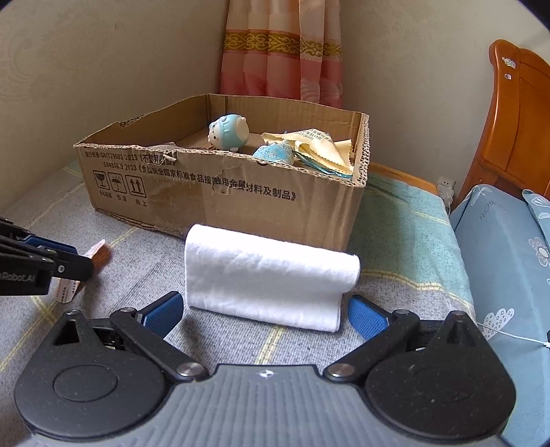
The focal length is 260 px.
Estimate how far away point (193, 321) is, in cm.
14.7
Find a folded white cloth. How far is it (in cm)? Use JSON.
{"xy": [268, 275], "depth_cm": 13.6}
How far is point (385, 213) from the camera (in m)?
0.243
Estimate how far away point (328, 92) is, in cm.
68.3
